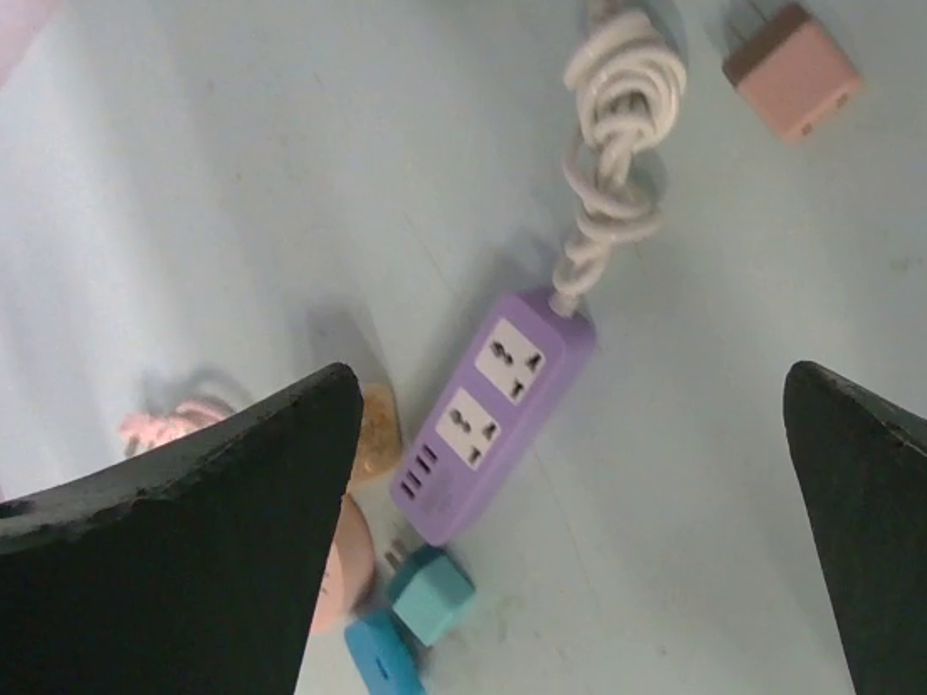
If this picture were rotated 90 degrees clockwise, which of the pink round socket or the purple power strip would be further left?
the pink round socket
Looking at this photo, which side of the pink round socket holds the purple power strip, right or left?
right
